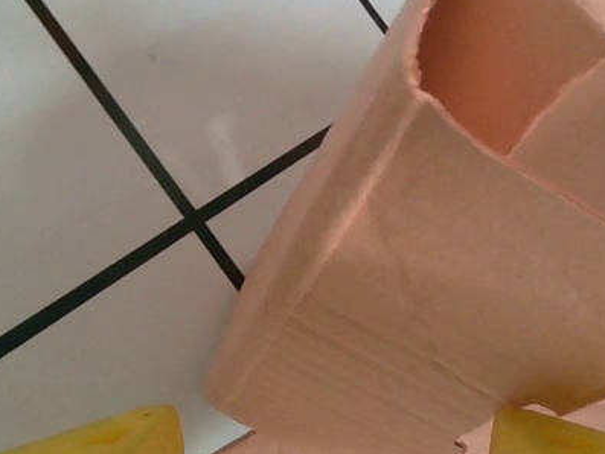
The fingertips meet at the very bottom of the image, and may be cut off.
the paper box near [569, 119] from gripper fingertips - 5.8 centimeters
